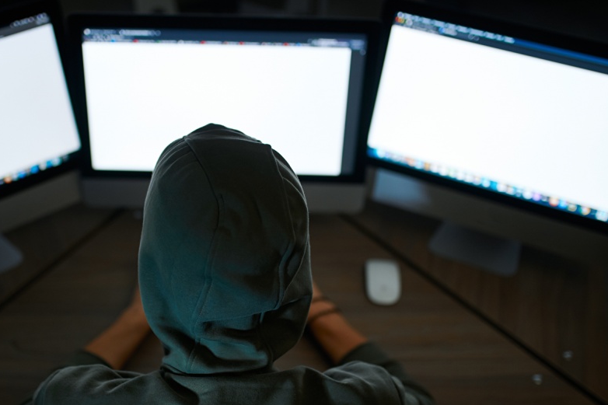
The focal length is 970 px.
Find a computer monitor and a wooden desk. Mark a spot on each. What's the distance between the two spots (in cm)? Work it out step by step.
Computer monitor: pixel (222, 89), depth ≈ 172.5 cm
Wooden desk: pixel (98, 280), depth ≈ 184.3 cm
Gap in the image plane ≈ 41.4 cm
Depth gap = 184.3 − 172.5 = 11.8 cm
Straight-line distance = √(gap in the image plane² + depth gap²) = √(41.4² + 11.8²) = 43.0 cm
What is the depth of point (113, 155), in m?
1.81
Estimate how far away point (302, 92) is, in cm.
172.5
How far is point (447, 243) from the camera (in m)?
1.92
